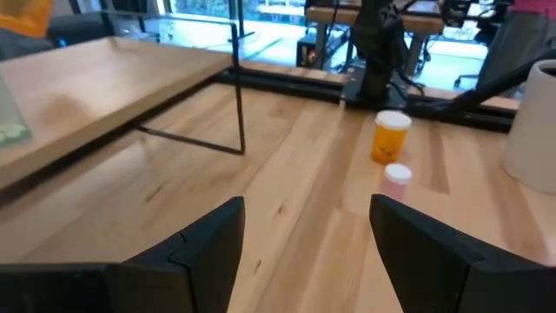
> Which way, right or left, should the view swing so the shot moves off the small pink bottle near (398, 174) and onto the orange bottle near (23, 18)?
left
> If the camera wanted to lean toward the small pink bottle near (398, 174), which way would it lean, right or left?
right
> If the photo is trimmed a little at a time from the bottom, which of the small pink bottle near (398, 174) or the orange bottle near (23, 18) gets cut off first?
the small pink bottle
